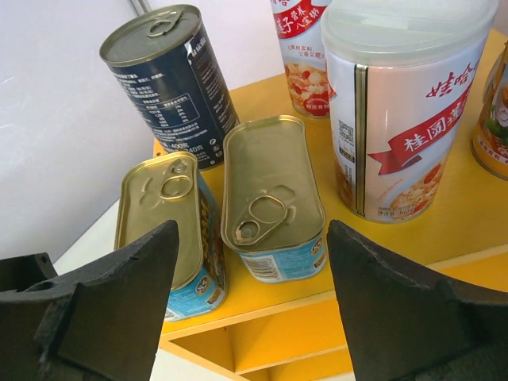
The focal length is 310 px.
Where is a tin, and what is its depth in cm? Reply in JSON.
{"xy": [159, 55], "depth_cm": 19.1}
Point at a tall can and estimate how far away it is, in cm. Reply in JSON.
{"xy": [402, 59], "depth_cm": 11.4}
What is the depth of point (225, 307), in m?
0.19
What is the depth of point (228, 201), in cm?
18.2
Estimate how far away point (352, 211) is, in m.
0.21
